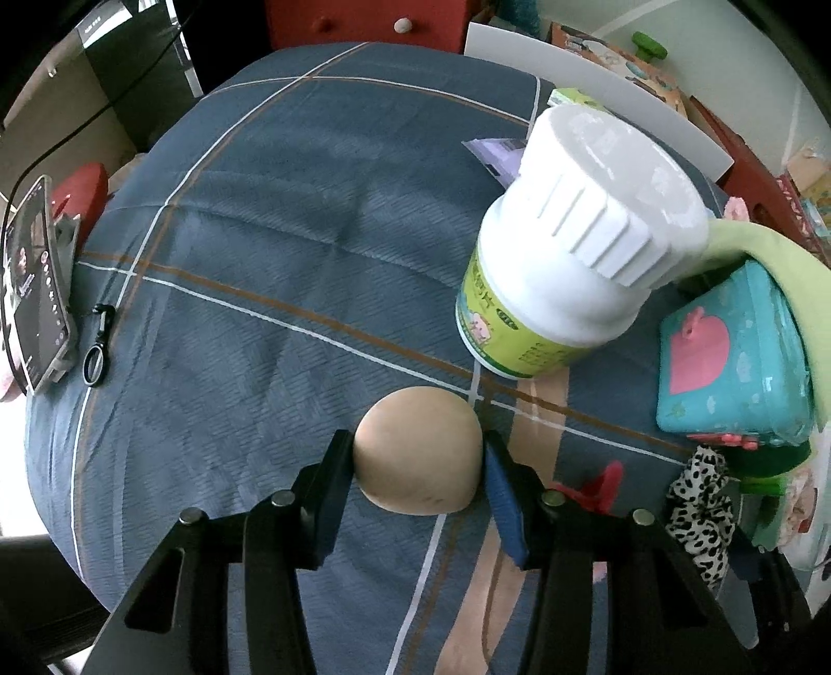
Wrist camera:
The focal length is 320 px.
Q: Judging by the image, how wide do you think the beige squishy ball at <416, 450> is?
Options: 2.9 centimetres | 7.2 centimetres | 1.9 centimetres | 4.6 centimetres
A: 4.6 centimetres
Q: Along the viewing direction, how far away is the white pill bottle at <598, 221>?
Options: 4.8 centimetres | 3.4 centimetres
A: 4.8 centimetres
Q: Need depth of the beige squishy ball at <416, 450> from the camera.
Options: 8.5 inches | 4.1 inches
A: 4.1 inches
